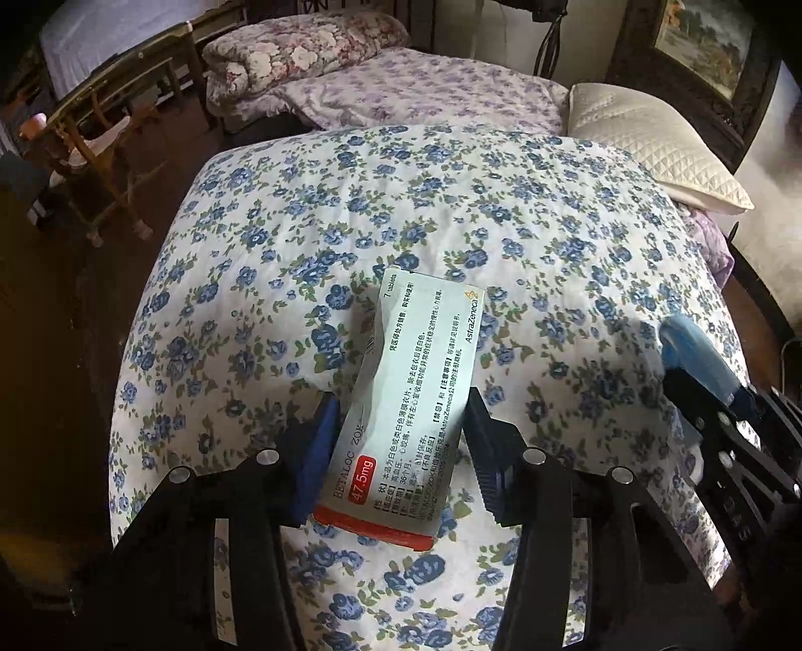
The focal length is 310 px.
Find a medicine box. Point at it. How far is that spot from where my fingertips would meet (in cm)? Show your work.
Where the fingertips would meet: at (401, 401), depth ~ 13.1 cm
Medicine box: at (409, 401), depth ~ 10.4 cm
Forward = object depth - fingertip depth = 10.4 - 13.1 = -2.7 cm
Right of the fingertips ~ 0.3 cm
Down from the fingertips ~ -0.7 cm
Total distance = sqrt(forward**2 + right**2 + down**2) = sqrt((-2.7)**2 + 0.3**2 + (-0.7)**2) = 2.8 cm
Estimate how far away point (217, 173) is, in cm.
21.9
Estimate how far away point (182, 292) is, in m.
0.17
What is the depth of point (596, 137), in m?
0.42
